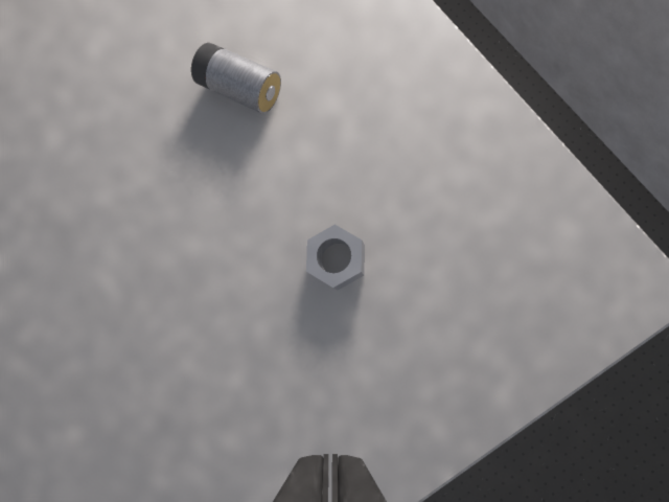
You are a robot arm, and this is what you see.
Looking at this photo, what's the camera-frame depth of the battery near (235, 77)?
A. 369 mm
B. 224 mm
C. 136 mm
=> A
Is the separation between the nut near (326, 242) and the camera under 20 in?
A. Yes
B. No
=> A
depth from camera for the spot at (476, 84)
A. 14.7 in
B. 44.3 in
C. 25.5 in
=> A
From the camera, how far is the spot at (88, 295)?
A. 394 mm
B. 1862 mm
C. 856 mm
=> A
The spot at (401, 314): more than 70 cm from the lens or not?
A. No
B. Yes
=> A
